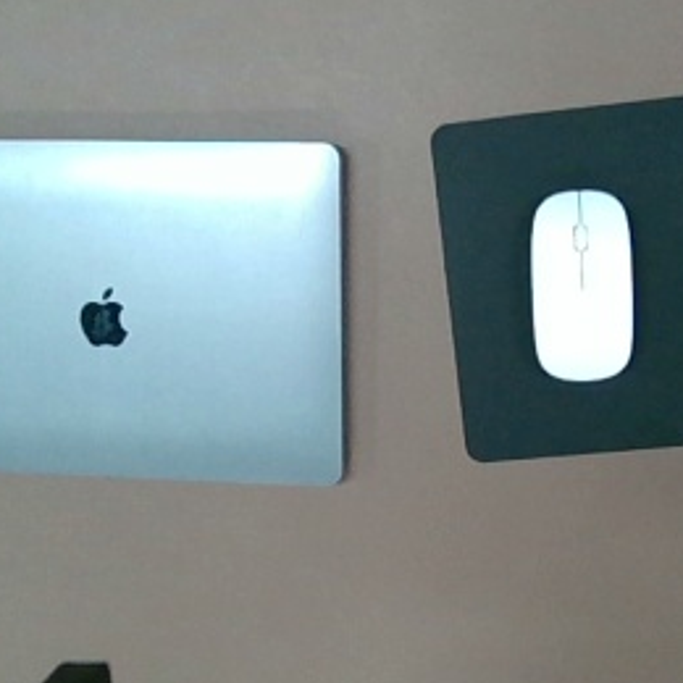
[request] After a horizontal flip of the image, would the silver laptop sit on the left side of the mouse?
[reply] no
[request] Were the wrist camera rolled upside down about its lens axis, would the silver laptop show up to the left or right of the mouse?
[reply] right
[request] Along a one-metre shelf, which could you line up more of, end to end: the mouse or the silver laptop?
[reply] the mouse
[request] If you need the longer item, which of the mouse or the silver laptop should you not choose?
[reply] the mouse
